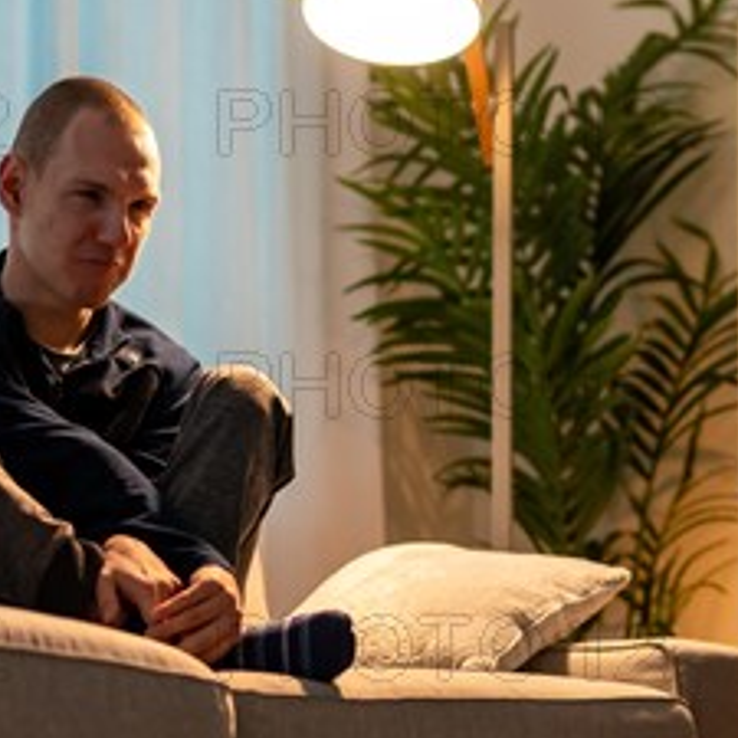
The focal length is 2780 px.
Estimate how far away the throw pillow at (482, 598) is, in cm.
318.9
